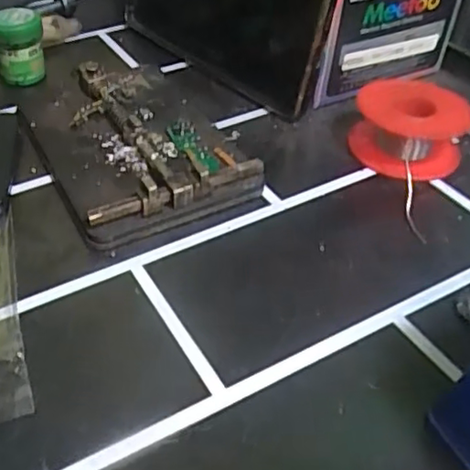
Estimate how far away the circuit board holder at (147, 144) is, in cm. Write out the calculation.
Edges: (89, 60), (173, 228)
Physical span ≈ 9.6 cm
Apparent span = sqrt((173 - 89)^2 + (228 - 60)^2) = 188 px
Focal length ≈ 610 px
Distance from the camera = focal length * physical span / apparent span = 610 * 9.6 / 188 = 31.1 cm
